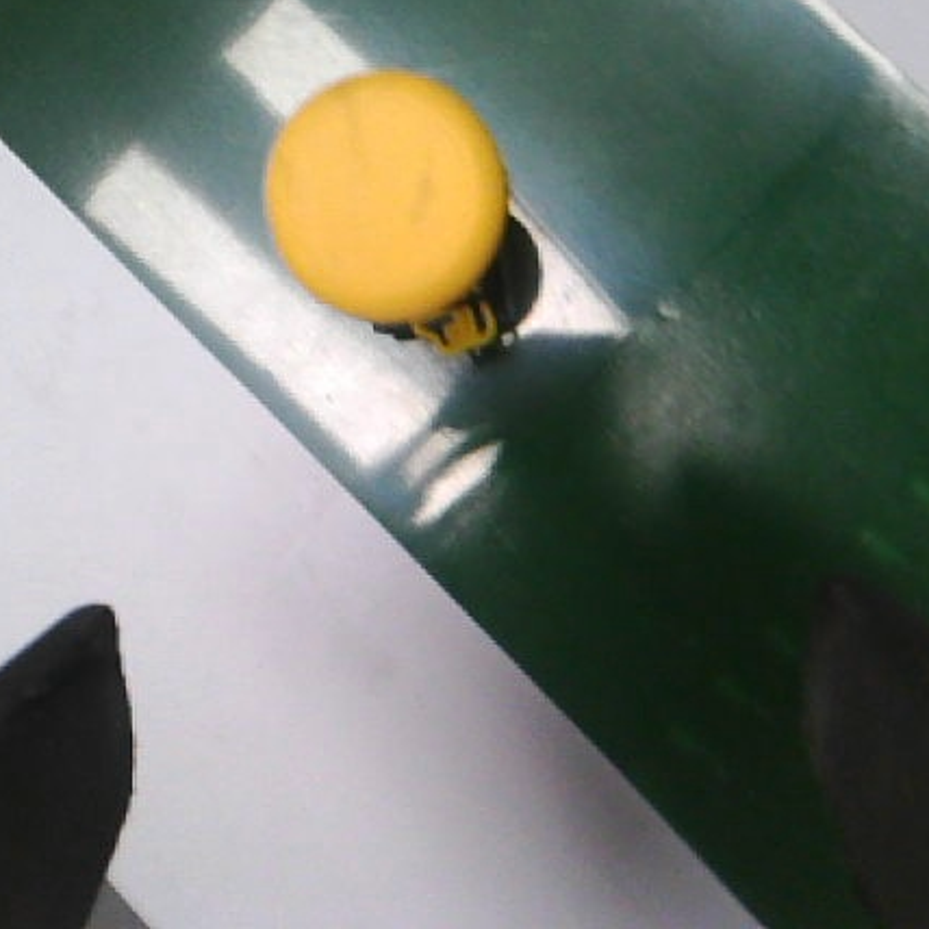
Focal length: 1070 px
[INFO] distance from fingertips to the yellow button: 0.071 m
